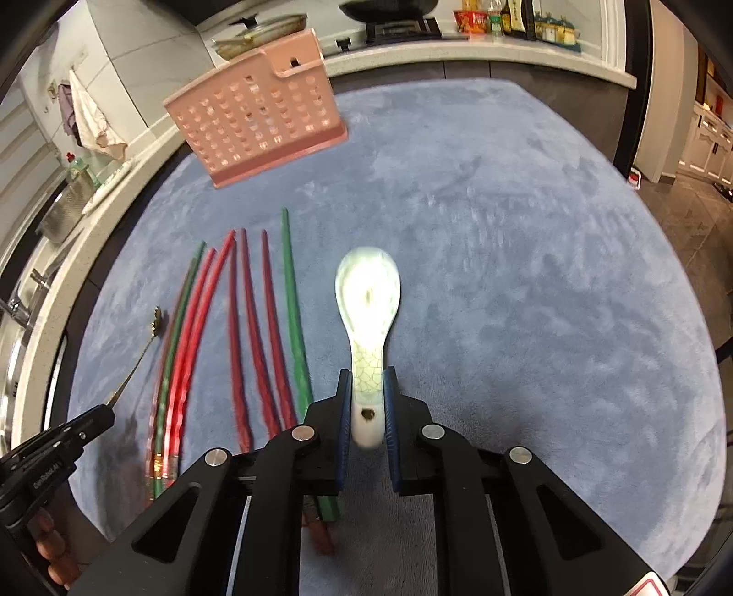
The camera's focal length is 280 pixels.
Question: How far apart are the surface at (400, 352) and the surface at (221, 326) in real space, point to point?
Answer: Roughly 13.2 cm.

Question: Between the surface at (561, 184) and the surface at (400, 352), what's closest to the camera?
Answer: The surface at (400, 352).

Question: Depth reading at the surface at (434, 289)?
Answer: Roughly 16.6 cm.

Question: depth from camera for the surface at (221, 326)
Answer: Roughly 19.0 cm.

